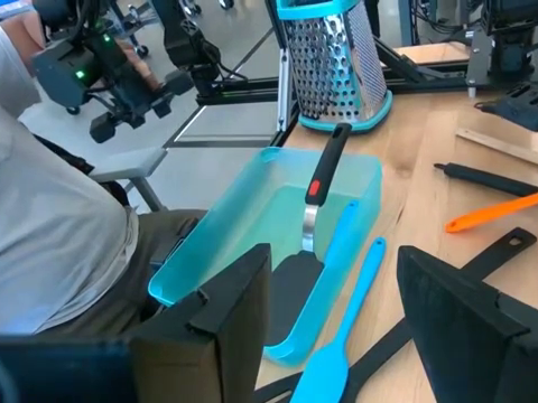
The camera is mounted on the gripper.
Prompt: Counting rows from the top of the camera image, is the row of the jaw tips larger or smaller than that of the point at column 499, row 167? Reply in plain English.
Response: The row number is larger for the jaw tips.

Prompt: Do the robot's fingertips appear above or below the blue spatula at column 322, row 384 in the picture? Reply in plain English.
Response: The robot's fingertips appear above the blue spatula at column 322, row 384 in the picture.

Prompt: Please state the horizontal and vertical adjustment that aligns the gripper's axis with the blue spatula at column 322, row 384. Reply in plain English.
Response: To center the blue spatula at column 322, row 384 on the tool axis, the gripper moves 0.5 cm to the right and 20.9 cm down.

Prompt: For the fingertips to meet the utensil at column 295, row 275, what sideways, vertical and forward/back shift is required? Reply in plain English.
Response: About 2.2 cm to the left, 17.3 cm down and 26.4 cm forward.

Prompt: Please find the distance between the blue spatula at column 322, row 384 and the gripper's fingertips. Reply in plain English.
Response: roughly 25.4 cm

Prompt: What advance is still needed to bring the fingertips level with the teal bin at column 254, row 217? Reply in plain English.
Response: Around 38.6 cm to go.

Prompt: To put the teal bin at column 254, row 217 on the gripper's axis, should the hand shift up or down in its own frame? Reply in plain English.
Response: To aim directly at the teal bin at column 254, row 217, the end effector must shift, in its own frame, down.

